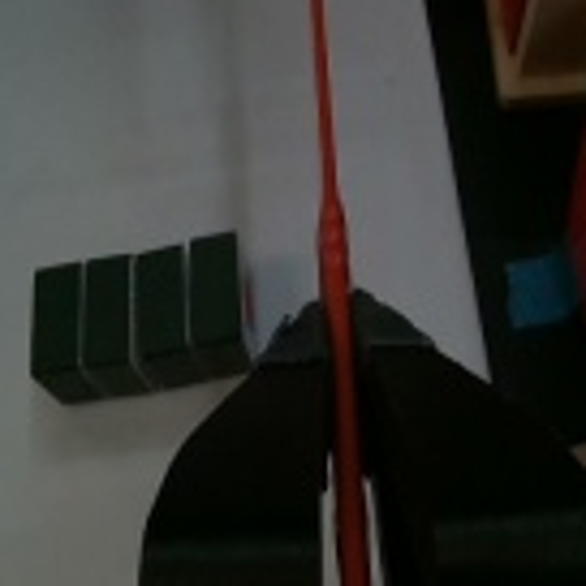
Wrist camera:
Compared to the spot at x=152, y=381, how much farther from the lens is the spot at x=183, y=71? 62 mm
In this picture, how far from the camera is the spot at x=381, y=144? 328 mm
Distance of the spot at x=536, y=273 relative to the spot at x=122, y=131? 209 mm
how far is the spot at x=92, y=467 from the spot at x=152, y=381 in real life 40 mm
Which one is closer up, the spot at x=122, y=131 or the spot at x=92, y=467? the spot at x=92, y=467
Depth to the spot at x=536, y=273, please. 303 mm
For this image, determine the depth of the spot at x=463, y=49. 341 mm
Could you work out the distance between the spot at x=381, y=144 and the spot at x=463, y=49? 60 mm
